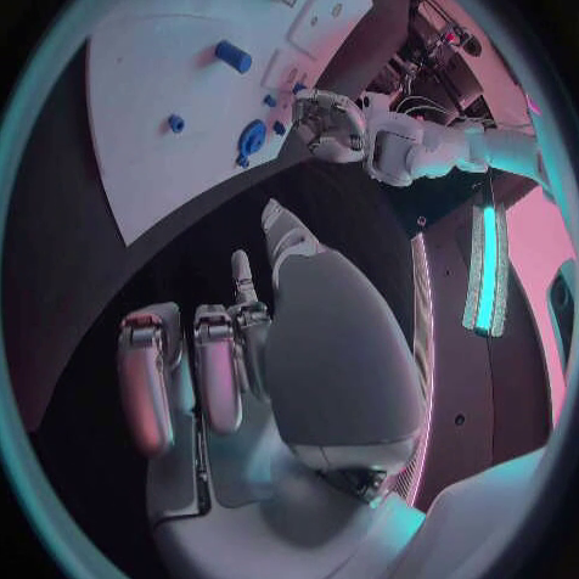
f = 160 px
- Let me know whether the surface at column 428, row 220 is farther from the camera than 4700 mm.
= no
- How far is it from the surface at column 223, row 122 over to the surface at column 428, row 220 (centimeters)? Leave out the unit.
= 310.9
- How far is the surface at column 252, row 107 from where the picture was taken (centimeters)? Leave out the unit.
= 19.3
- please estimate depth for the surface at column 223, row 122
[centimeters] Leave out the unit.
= 17.3
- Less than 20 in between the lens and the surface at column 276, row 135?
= yes
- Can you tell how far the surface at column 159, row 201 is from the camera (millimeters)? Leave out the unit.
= 178
